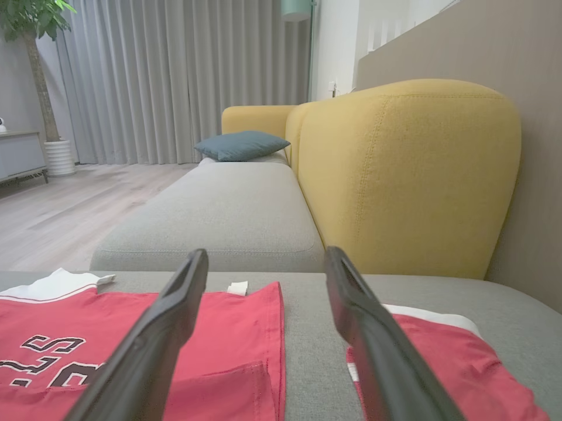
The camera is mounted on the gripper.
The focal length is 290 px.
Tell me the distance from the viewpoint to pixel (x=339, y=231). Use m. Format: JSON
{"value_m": 0.637}
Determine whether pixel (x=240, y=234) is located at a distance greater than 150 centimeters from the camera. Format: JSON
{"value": false}
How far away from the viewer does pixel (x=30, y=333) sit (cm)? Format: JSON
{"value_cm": 30.0}
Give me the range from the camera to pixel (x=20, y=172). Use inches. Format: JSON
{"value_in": 93.0}
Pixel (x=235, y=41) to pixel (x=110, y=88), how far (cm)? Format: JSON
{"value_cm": 161.3}
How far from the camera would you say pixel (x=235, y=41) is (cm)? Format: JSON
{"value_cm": 341.2}
